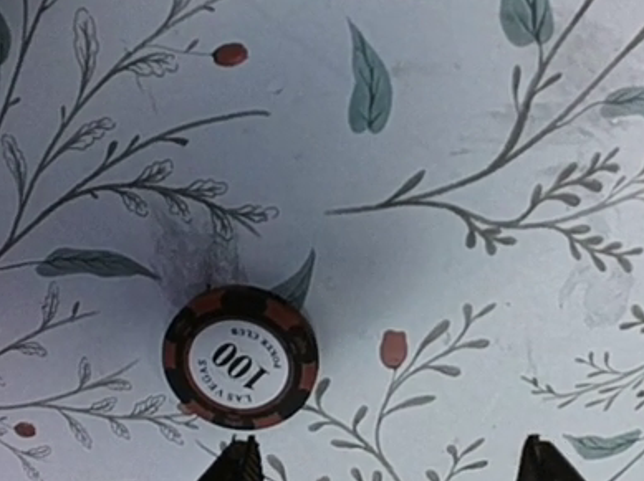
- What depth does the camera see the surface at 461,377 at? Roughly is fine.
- Around 15 cm.
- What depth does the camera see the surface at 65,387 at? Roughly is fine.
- Around 15 cm.
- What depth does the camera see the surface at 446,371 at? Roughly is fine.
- Around 15 cm.
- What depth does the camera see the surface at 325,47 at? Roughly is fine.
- Around 13 cm.
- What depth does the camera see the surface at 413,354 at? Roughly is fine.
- Around 15 cm.
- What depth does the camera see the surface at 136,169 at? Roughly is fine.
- Around 13 cm.
